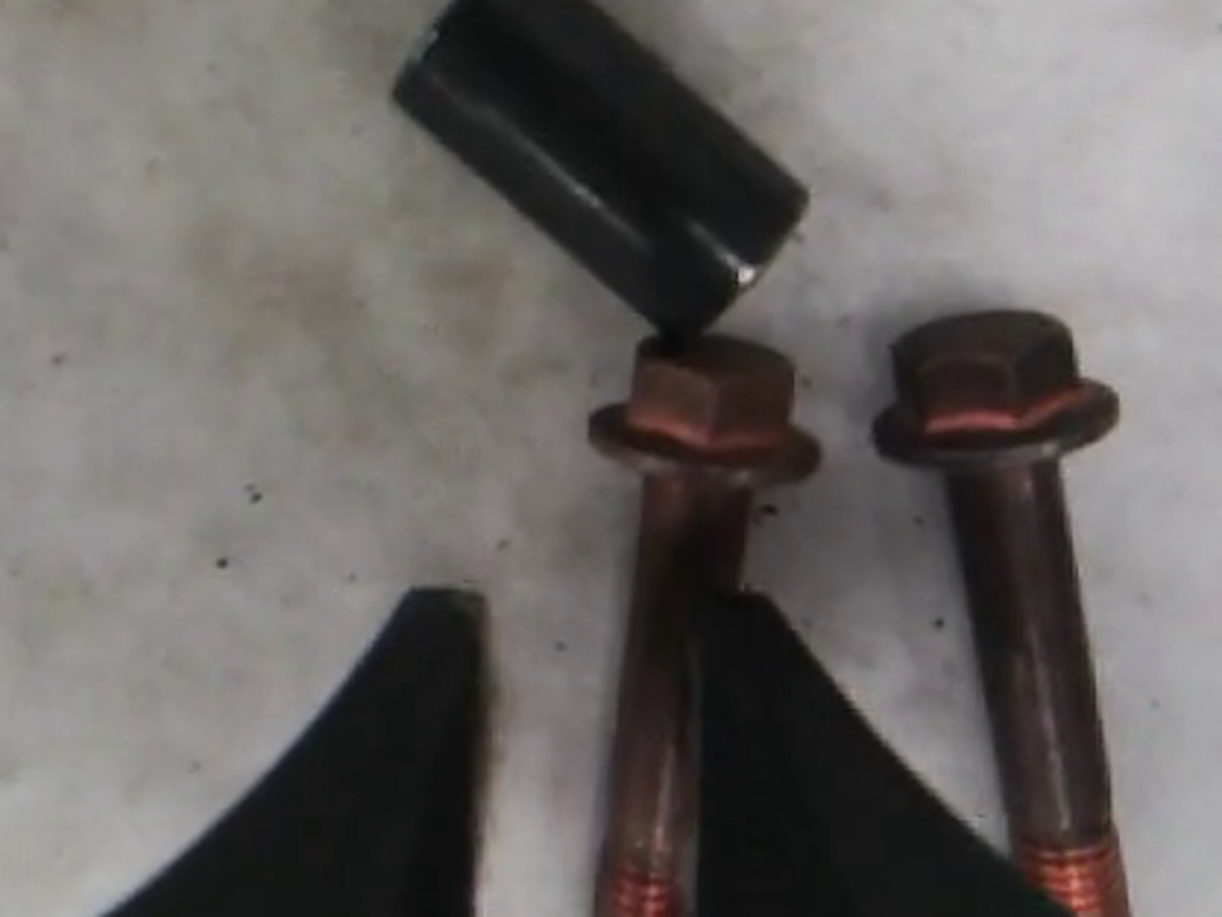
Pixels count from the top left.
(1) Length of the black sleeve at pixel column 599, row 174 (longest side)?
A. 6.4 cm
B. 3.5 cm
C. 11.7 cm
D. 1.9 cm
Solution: B
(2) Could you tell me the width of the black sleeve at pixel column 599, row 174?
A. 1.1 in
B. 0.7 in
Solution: B
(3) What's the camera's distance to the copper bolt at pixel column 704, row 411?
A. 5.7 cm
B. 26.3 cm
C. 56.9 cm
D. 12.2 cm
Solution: D
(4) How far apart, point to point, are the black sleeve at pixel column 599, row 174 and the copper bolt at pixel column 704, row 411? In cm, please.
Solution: 2.2 cm
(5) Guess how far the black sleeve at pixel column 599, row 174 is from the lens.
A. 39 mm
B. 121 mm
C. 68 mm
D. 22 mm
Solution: B
